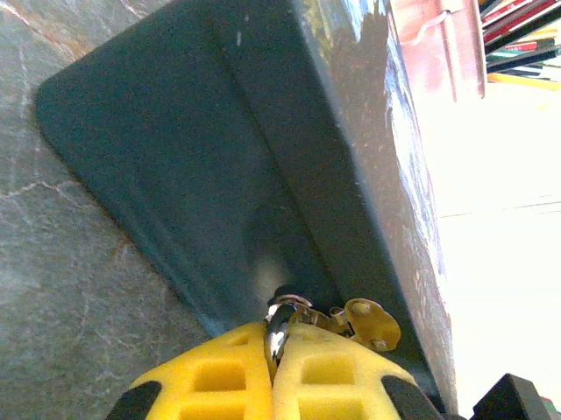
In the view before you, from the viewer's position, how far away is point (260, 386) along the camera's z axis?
0.199ft

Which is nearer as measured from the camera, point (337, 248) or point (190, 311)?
point (337, 248)

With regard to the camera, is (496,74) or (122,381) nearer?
(122,381)

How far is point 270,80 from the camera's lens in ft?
0.201

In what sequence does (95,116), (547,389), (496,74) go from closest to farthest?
(95,116) < (496,74) < (547,389)

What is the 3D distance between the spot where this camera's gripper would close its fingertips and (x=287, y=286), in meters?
0.014

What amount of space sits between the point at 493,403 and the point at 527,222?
2.457 ft

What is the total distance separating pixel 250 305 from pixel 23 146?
0.074 meters

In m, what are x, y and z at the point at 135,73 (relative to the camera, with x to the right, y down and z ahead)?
(-0.029, -0.028, 0.069)

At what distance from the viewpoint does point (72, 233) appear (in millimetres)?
91

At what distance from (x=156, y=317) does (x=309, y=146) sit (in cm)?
7.9

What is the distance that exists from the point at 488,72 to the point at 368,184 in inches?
8.58

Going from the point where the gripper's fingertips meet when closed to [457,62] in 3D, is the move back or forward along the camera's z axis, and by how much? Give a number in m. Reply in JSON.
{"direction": "forward", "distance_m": 0.130}

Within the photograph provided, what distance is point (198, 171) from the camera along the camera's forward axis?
0.259ft

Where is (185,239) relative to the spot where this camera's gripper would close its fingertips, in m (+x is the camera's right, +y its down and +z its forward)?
(-0.026, -0.027, 0.002)

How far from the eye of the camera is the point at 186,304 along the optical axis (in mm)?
120

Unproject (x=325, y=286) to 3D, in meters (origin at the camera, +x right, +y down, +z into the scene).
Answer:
(0.013, 0.020, 0.089)

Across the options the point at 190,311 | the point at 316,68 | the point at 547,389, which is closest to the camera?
the point at 316,68

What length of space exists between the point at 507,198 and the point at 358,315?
30.92 inches

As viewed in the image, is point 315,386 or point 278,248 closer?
point 315,386

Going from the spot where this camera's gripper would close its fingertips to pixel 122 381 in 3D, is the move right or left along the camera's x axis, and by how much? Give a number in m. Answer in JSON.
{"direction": "left", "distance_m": 0.045}

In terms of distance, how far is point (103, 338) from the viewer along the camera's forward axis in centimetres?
9.5

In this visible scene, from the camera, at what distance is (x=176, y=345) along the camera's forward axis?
116 millimetres

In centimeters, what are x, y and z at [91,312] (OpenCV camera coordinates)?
(-5.0, 2.8, 9.3)

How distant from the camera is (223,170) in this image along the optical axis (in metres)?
0.077

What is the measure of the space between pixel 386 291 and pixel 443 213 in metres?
0.792

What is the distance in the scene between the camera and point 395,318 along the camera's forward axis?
8.8 cm
